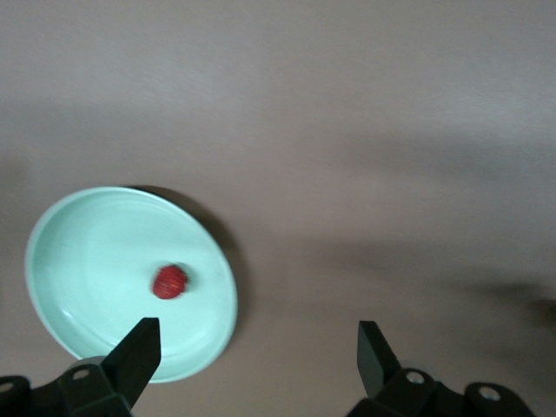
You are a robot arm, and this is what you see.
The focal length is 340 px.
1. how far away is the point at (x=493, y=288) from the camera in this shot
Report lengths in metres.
0.298 metres
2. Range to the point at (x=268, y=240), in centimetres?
30.6 centimetres
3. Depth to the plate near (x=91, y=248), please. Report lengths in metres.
0.323 metres
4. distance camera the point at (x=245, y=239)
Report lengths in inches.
12.1 inches
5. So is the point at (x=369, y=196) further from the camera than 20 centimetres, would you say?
yes
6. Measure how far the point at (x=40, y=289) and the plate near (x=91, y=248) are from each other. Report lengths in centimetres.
6.2 centimetres
